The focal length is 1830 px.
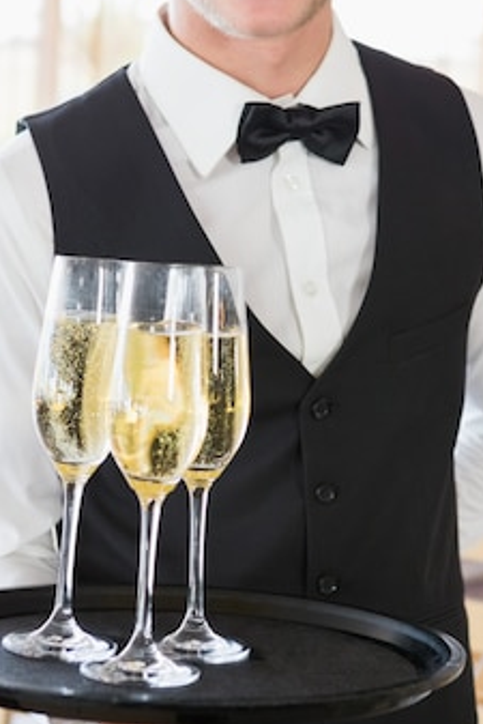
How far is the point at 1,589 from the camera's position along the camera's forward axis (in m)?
1.35

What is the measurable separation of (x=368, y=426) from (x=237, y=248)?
0.20 m

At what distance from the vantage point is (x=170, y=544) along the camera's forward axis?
1.54 meters

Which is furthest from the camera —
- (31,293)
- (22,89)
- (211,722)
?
(22,89)

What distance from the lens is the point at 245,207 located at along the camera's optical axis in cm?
163

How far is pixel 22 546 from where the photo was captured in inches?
59.8

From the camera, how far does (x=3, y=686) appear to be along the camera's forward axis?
114 centimetres

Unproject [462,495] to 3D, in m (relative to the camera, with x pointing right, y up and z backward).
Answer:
(0.23, -0.14, -1.91)

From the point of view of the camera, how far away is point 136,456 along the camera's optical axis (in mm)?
1178

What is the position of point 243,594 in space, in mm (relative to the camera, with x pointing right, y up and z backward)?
(2, -173, -1375)

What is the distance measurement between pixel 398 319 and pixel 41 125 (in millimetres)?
348

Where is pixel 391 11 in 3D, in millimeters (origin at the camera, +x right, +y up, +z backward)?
(649, 1512, -7861)

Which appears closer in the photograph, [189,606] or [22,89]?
[189,606]

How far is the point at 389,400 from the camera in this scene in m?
1.56

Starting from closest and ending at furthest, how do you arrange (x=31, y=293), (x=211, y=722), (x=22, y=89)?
1. (x=211, y=722)
2. (x=31, y=293)
3. (x=22, y=89)

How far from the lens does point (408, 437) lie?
1.58 meters

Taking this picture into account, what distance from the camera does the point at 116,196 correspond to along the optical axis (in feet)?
5.09

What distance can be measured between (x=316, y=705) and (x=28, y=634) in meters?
0.23

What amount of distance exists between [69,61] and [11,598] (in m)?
6.07

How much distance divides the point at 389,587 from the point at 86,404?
463 mm

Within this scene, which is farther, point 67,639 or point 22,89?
point 22,89

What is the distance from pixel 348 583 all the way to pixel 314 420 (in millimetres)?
147

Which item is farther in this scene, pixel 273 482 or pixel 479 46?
pixel 479 46
